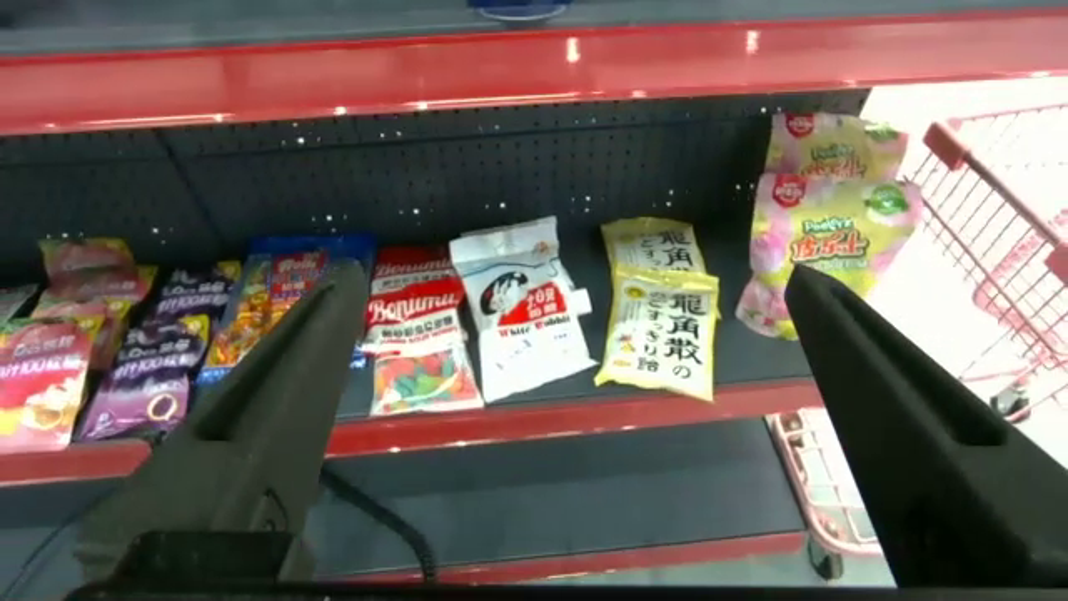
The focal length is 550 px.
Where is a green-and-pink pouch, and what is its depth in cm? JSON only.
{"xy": [825, 209], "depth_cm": 59.4}
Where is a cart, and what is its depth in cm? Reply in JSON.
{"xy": [1002, 301], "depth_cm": 59.8}
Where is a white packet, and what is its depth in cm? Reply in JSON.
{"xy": [518, 309], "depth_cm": 66.5}
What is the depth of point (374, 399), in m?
0.624
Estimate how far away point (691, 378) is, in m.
0.620
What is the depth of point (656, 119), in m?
0.700
